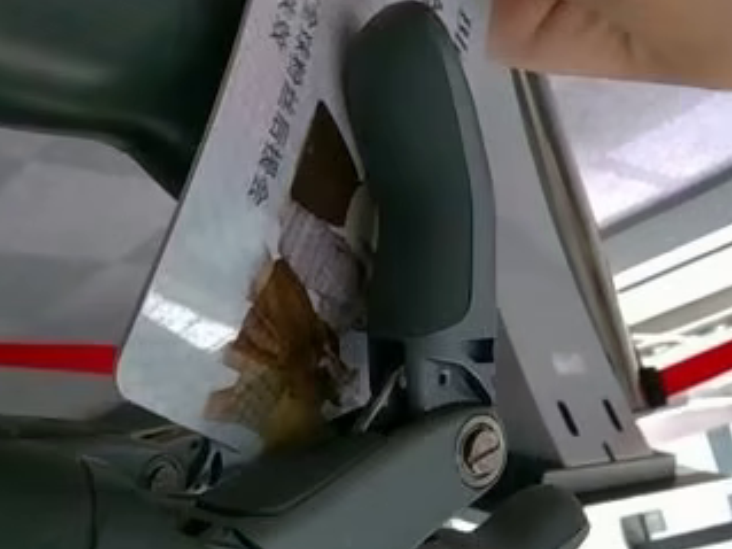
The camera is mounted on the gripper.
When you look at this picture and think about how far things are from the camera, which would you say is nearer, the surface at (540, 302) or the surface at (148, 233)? the surface at (540, 302)
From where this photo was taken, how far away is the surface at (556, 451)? approximately 1.18 m
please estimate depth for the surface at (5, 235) approximately 2.66 m
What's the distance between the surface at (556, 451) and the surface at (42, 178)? approximately 1.62 m
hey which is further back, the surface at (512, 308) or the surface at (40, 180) the surface at (40, 180)
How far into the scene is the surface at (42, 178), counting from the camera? approximately 2.38 m
